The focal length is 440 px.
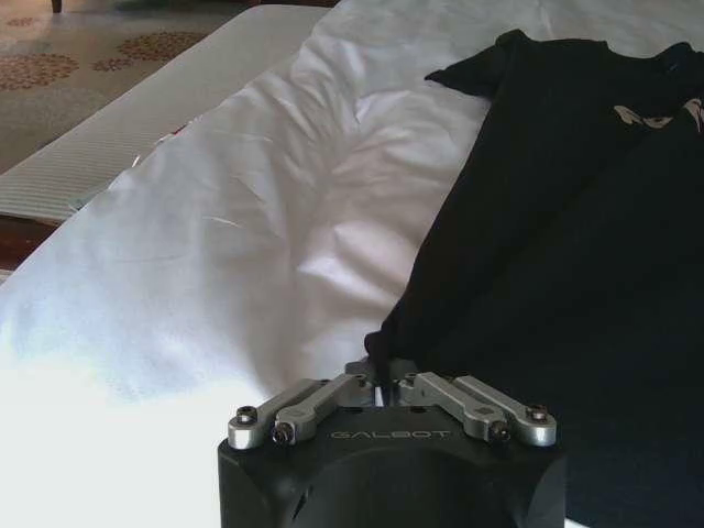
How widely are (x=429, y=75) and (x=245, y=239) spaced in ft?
1.278

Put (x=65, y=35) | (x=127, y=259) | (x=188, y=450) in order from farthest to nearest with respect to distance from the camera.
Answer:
(x=65, y=35) > (x=127, y=259) > (x=188, y=450)

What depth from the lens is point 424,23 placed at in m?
0.736

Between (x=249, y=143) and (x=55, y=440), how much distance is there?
266 millimetres

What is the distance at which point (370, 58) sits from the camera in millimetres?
603

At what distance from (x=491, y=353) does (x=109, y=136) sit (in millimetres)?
808

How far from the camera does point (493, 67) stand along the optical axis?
1.848 feet

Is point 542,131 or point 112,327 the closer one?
point 112,327

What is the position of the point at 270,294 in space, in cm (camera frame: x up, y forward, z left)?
(-1.6, 28.3, 5.4)

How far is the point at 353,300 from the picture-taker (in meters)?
0.301

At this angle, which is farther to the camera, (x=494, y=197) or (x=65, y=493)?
(x=494, y=197)

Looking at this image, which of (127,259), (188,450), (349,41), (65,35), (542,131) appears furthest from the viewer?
(65,35)

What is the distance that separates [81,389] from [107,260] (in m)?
0.084

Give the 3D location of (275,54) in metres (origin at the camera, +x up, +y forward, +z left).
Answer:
(0.570, 1.144, 0.207)

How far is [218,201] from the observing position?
32.2cm

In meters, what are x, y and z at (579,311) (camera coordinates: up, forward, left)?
(-0.027, 0.276, -0.144)

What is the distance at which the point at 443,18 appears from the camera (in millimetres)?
774

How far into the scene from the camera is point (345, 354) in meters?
0.269

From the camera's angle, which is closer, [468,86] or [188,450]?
[188,450]

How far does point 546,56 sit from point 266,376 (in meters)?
0.510

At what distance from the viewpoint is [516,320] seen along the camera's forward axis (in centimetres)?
26.7

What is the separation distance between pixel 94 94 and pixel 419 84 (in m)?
2.055

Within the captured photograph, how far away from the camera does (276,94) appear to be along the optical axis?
1.589ft
